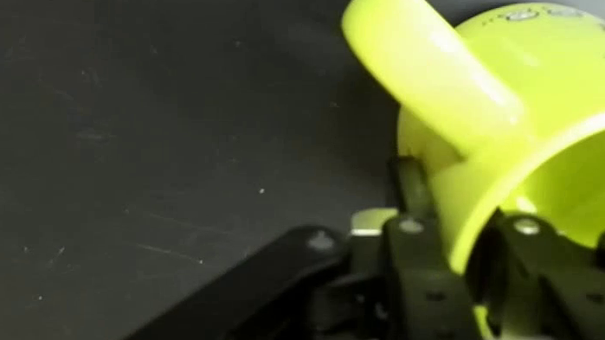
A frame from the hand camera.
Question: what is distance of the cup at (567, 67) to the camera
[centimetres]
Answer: The depth is 14.0 cm.

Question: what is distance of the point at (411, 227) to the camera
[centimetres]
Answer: The depth is 12.7 cm.

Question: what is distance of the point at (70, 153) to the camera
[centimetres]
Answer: The depth is 21.6 cm.

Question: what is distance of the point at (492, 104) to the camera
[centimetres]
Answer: The depth is 13.3 cm.

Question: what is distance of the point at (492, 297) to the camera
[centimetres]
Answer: The depth is 13.3 cm.

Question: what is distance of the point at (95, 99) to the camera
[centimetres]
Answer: The depth is 20.8 cm.

